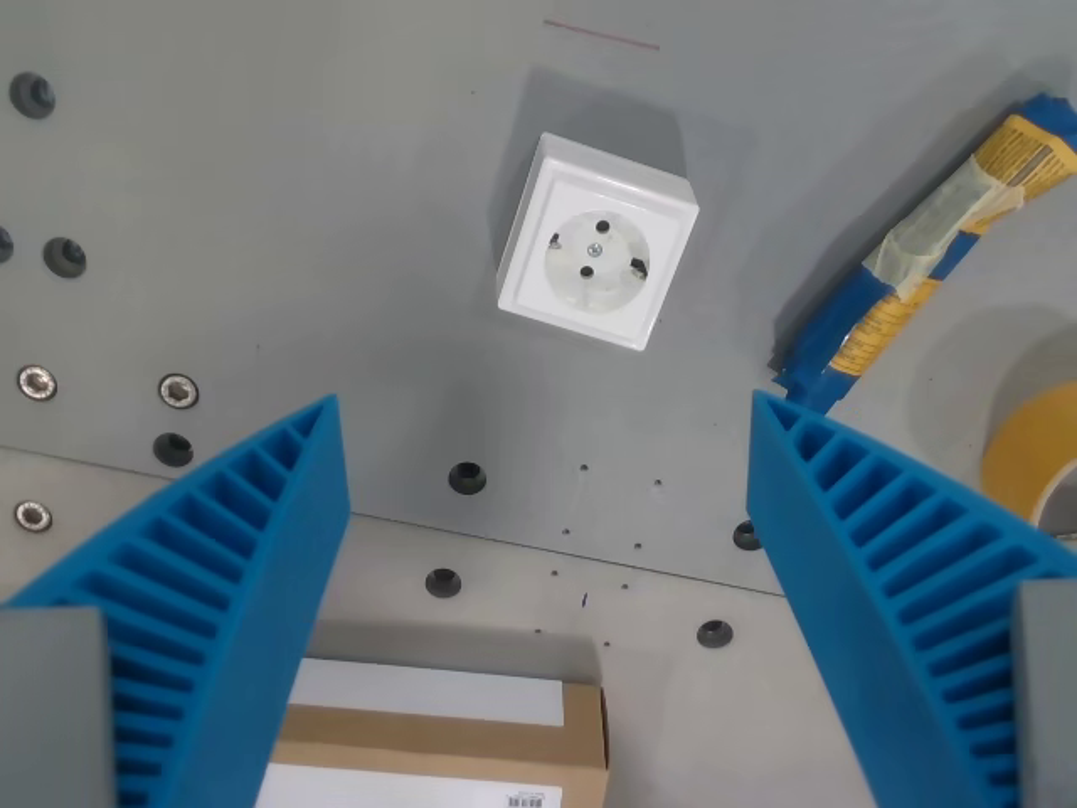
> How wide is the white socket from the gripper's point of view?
6.3 cm
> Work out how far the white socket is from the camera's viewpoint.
39.5 cm
